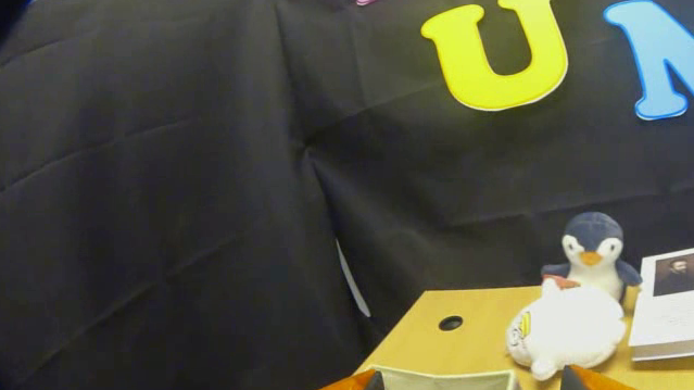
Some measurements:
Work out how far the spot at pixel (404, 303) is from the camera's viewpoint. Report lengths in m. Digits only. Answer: 1.077
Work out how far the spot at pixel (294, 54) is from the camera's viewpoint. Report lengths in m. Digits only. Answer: 1.072
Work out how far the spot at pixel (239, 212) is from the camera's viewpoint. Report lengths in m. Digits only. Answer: 0.960
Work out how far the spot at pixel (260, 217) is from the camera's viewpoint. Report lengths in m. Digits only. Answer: 1.000
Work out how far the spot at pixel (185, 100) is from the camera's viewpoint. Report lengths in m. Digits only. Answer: 0.847
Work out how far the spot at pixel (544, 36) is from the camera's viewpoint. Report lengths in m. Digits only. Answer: 0.617
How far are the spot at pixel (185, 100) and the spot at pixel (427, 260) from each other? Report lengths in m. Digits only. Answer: 0.845
